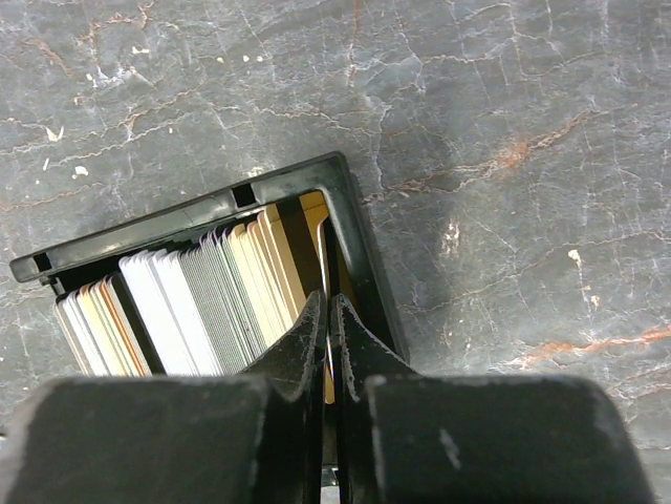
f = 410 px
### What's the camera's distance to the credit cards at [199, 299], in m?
0.187m from the camera.

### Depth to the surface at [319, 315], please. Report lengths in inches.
It's 4.7in away.

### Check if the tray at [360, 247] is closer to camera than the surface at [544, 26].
yes

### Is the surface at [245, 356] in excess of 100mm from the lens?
yes

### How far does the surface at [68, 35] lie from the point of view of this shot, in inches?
Around 8.5in.

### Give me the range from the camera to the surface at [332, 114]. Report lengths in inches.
Close to 7.9in.

